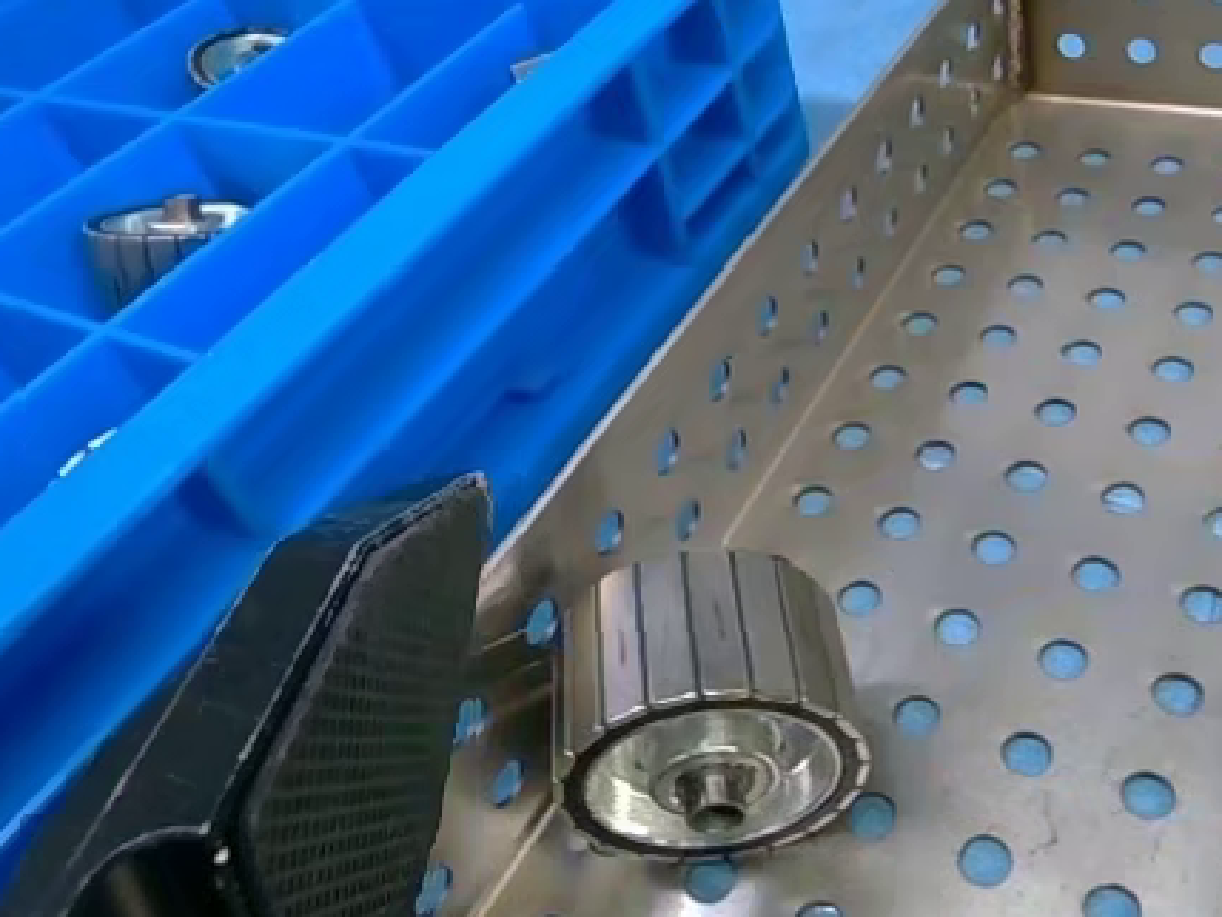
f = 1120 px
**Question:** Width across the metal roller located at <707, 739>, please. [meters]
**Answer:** Roughly 0.032 m.

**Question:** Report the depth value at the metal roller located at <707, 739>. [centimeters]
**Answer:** Roughly 12.3 cm.

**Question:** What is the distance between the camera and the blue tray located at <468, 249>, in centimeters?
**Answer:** Roughly 15.7 cm.

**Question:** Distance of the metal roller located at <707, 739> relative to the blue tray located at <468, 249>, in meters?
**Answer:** Roughly 0.077 m.

